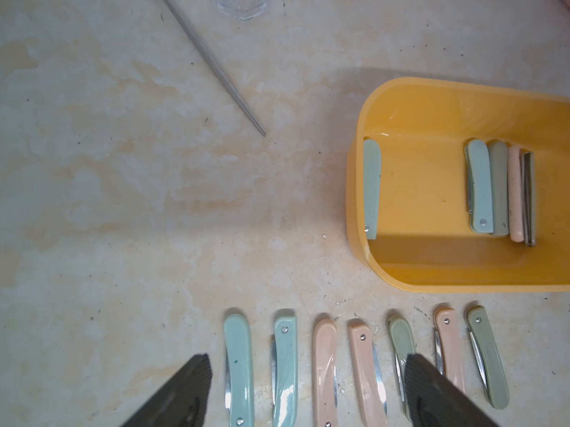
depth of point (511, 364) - 9 inches.
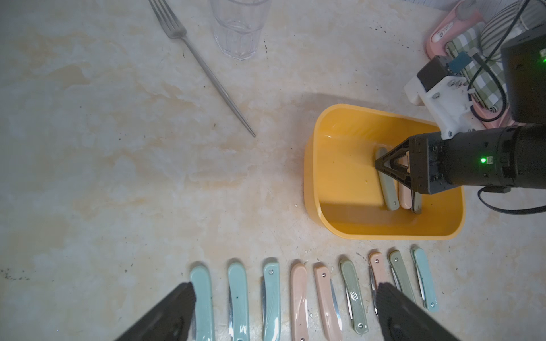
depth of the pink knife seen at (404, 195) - 12 inches.
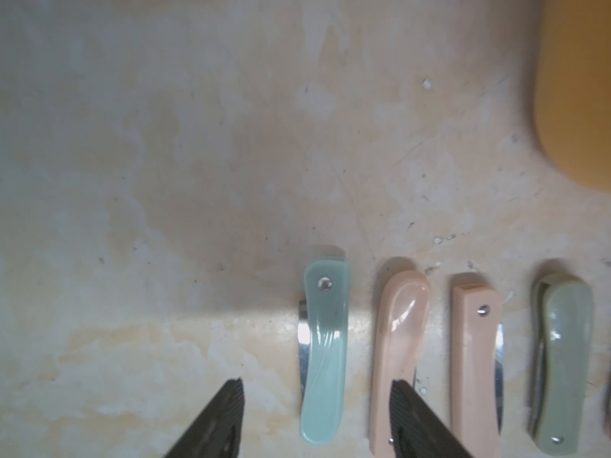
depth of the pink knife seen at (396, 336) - 5 inches.
